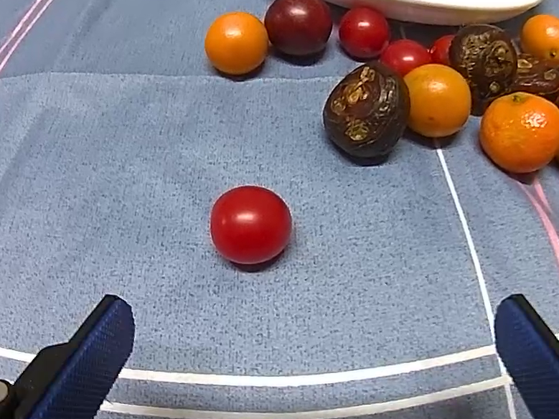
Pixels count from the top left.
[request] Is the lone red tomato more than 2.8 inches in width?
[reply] No.
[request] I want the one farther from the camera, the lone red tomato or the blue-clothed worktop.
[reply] The blue-clothed worktop.
